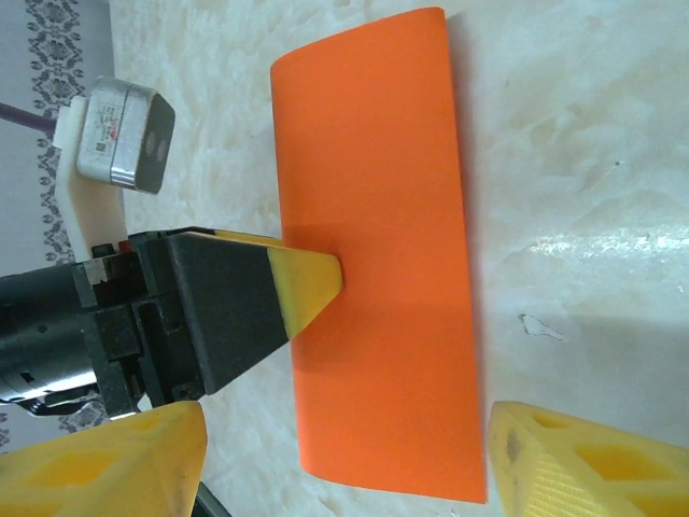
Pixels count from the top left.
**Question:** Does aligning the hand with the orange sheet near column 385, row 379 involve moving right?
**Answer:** yep

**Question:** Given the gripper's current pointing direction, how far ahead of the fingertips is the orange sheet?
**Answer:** 0.07 metres

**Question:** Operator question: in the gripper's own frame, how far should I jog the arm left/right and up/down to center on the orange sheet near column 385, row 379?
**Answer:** right by 0.02 metres / down by 0.05 metres

